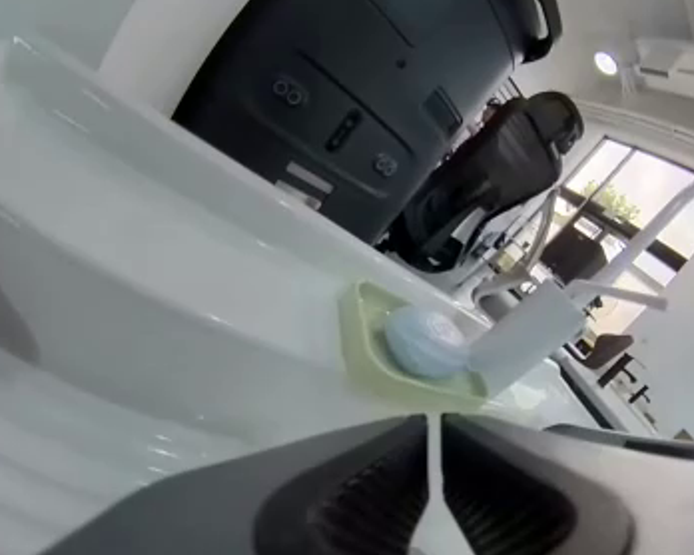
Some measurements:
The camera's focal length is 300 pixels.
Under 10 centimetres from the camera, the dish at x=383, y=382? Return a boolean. false
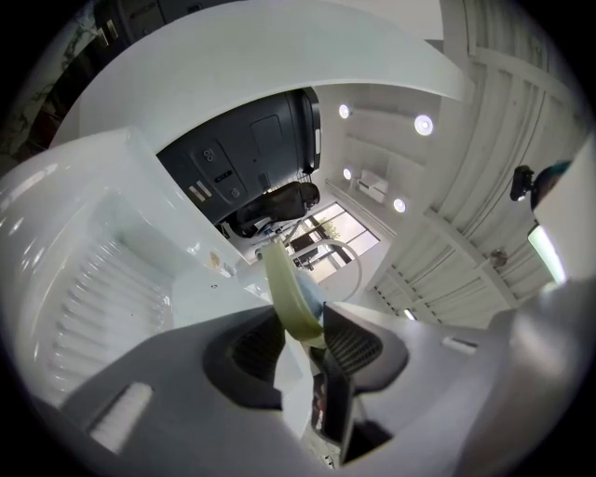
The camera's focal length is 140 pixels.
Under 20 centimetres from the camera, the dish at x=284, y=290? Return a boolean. true
